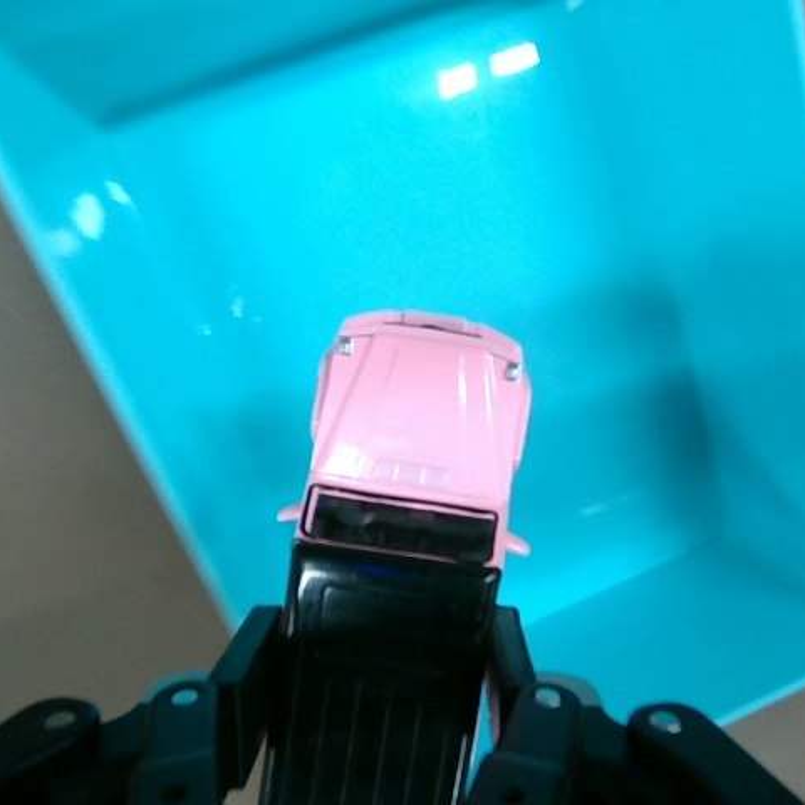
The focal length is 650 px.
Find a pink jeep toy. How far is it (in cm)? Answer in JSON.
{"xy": [423, 393], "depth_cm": 14.6}
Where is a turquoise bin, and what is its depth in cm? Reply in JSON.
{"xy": [587, 176], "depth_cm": 29.3}
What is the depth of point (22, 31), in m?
0.187
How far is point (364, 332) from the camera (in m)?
0.151
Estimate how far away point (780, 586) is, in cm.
30.7
